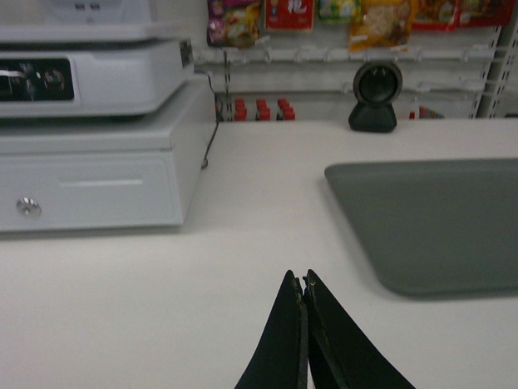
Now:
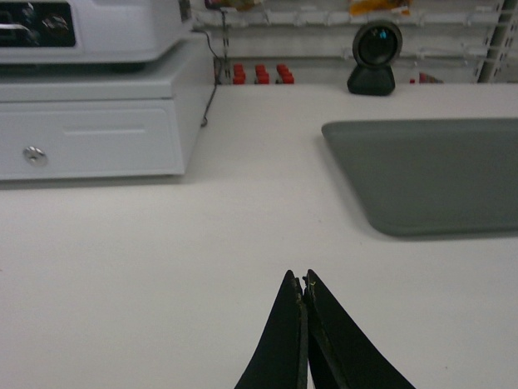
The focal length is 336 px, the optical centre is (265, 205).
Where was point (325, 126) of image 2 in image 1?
[328, 168]
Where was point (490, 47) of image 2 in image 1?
[488, 80]
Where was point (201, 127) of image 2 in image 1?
[202, 169]
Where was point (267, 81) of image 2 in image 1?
[268, 116]
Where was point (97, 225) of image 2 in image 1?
[90, 283]
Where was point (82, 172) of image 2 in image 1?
[77, 222]
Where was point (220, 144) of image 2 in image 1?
[221, 188]
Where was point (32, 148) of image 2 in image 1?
[26, 200]
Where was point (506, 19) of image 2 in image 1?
[501, 55]
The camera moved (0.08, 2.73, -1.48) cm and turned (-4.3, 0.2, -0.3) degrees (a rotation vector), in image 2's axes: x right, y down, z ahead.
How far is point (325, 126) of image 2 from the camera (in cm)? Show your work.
In image 1: (328, 168)
Lens distortion: small
Without the rotation = (328, 168) rotated by (4.3, -0.2, 0.3) degrees = (328, 143)
Shift in y = 143 − 126 = 17 px
Pixels from centre = 143 − 205 = -62 px
Depth = (focal length × move down − pixels from centre × move ahead) / shift = (336 × 2.73 − (-62) × (-1.48)) / 17 = (917.28 − 91.76) / 17 = 825.52 / 17 = 48.6 cm
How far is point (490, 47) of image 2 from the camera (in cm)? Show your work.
In image 1: (488, 80)
Lens distortion: small
Without the rotation = (488, 80) rotated by (4.3, -0.2, 0.3) degrees = (494, 52)
Shift in y = 52 − 47 = 5 px, too small to triangulate
Depth by eye ≈ 118.2 cm
